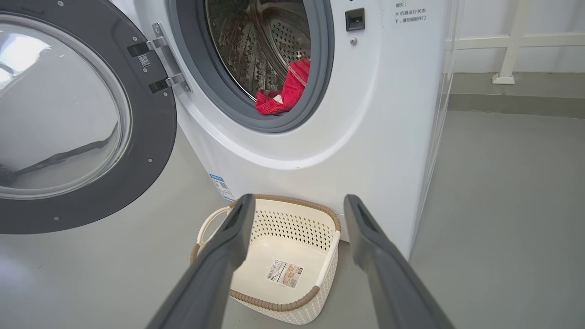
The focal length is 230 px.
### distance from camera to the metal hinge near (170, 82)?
Estimated at 473mm.

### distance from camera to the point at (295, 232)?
Estimated at 558mm.

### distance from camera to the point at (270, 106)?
Estimated at 479mm.

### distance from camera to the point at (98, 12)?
Estimated at 362mm.

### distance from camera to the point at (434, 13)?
Estimated at 200mm.

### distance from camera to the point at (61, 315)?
Estimated at 553mm.

